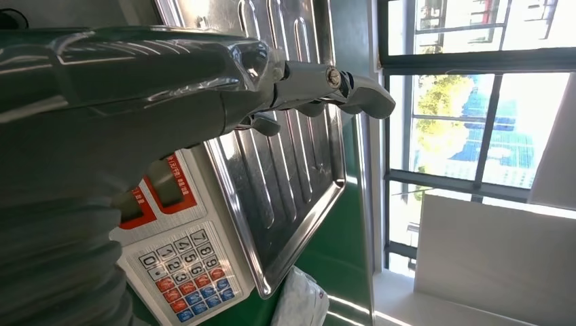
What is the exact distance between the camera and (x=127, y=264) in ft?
0.78
